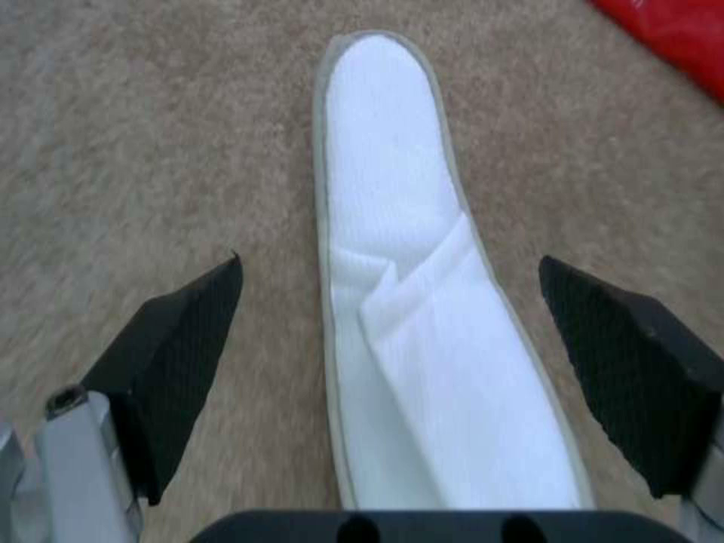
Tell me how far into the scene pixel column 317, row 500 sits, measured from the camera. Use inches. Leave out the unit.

6.3

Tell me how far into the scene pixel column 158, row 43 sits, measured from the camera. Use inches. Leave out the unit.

9.9

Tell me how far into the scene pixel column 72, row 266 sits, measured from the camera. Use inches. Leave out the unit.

7.9

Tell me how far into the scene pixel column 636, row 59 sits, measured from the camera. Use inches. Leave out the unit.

9.5

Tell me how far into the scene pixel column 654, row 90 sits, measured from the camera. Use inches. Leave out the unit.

9.1

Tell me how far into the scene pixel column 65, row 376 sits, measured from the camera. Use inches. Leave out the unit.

7.1

